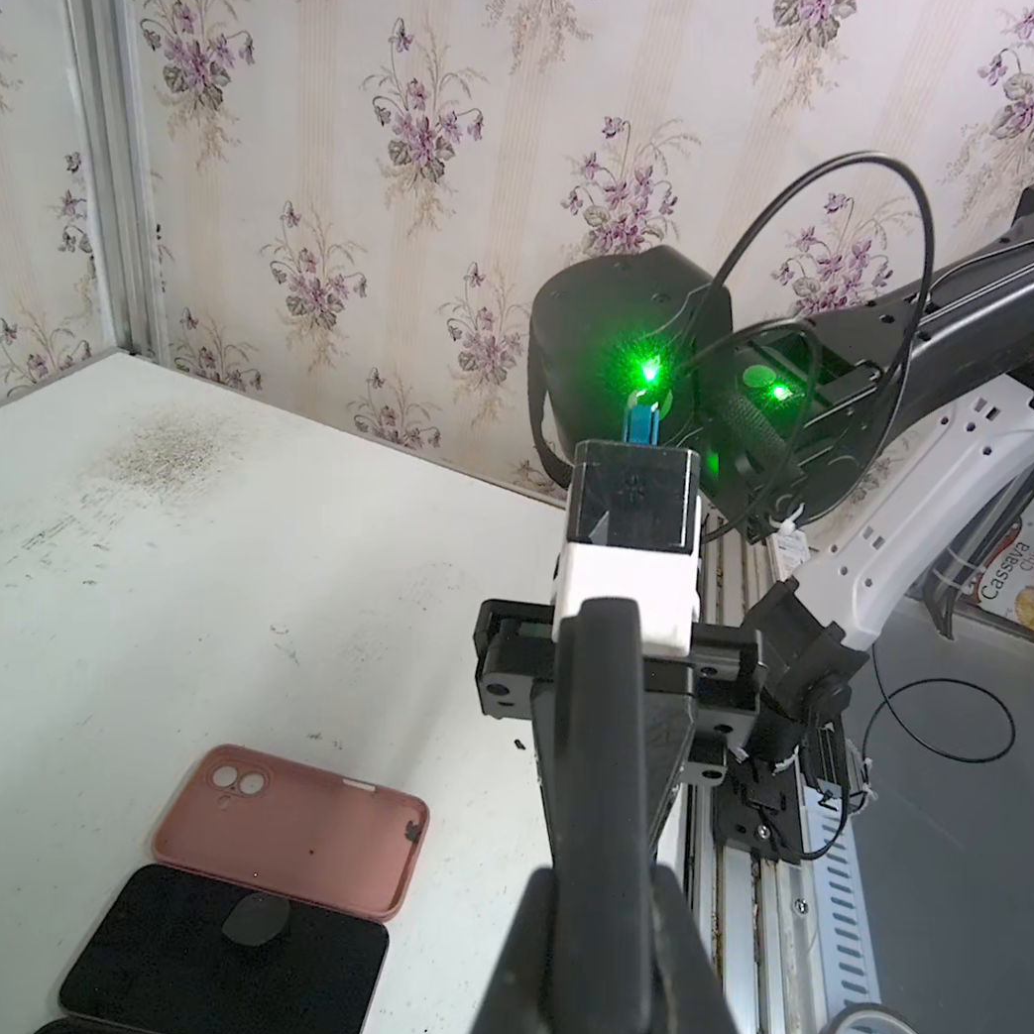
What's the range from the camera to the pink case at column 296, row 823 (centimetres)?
42.4 cm

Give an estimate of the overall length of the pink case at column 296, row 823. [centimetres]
15.4 cm

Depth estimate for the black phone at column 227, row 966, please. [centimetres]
35.5 cm

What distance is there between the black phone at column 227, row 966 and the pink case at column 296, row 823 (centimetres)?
8.1 cm

